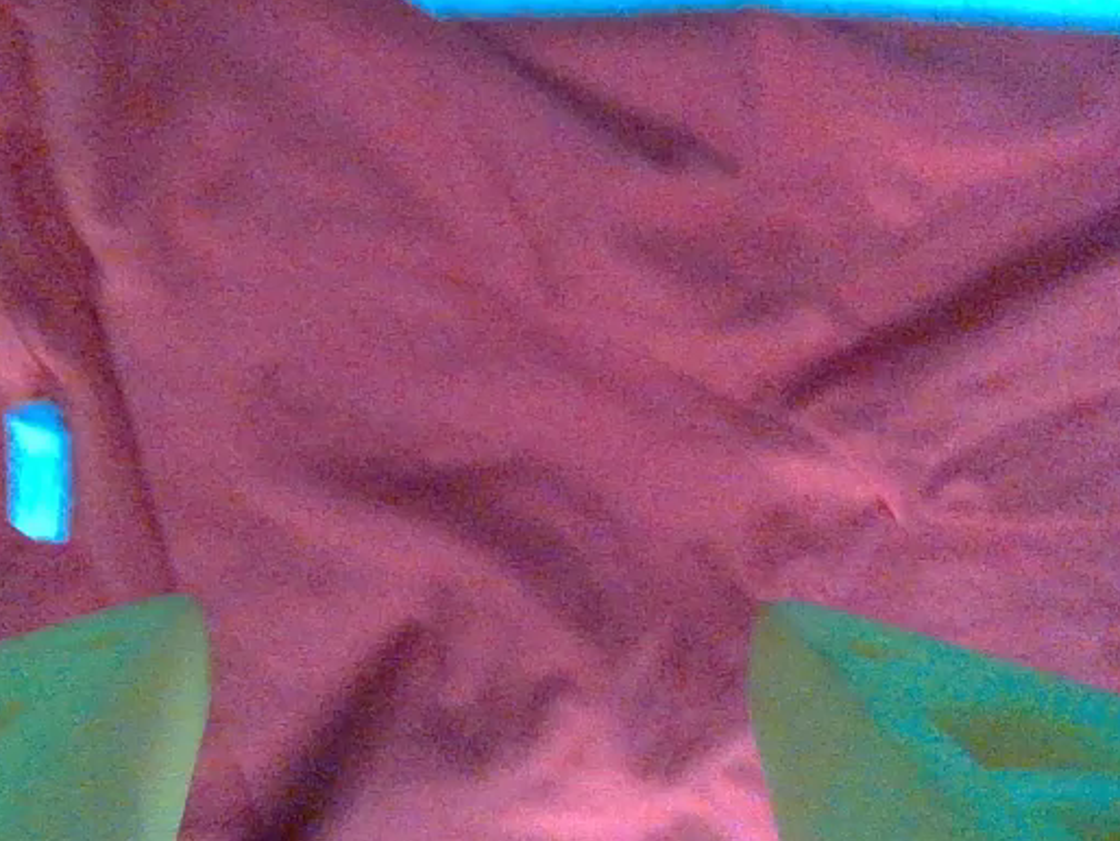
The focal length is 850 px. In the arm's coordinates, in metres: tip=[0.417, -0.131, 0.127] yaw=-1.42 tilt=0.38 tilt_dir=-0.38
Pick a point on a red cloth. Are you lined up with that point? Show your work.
Red cloth: pixel (495, 351)
Going straight down, the gripper lands at: (386, 408)
Error right in the picture ≈ 0.026 m
Error up in the picture ≈ 0.013 m
Picture right, in the arm's axes = (cos(yaw), sin(yaw)) = (cos(-1.42), sin(-1.42)) = (0.150, -0.989)
Picture up, in the arm's axes = (-sin(yaw), cos(yaw)) = (0.989, 0.150)
Move = error right · picture right + error up · picture up = 0.026 · (0.150, -0.989) + 0.013 · (0.989, 0.150) = (0.017, -0.024) m
Target = tip + move = (0.417, -0.131) + (0.017, -0.024) = (0.434, -0.155) m
Distance to move = √(0.017² + (-0.024)²) = 0.029 m
Lined up (within 0.02 m)? 0.029 ≥ 0.02, so no
